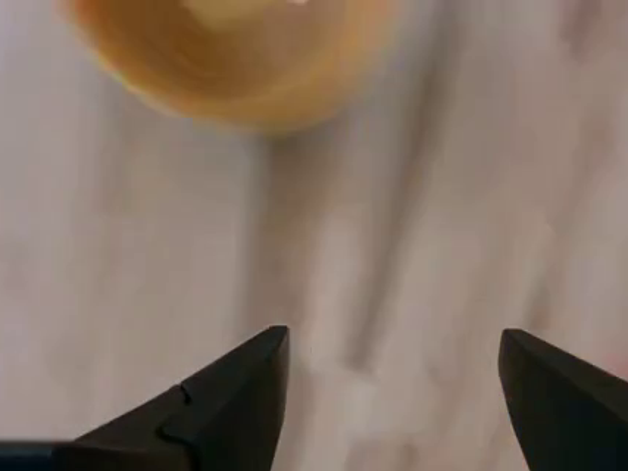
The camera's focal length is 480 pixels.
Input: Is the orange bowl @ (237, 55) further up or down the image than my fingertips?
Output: up
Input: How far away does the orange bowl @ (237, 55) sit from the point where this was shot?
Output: 226 mm
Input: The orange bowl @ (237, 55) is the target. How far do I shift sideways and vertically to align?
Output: 69 mm left / 74 mm up
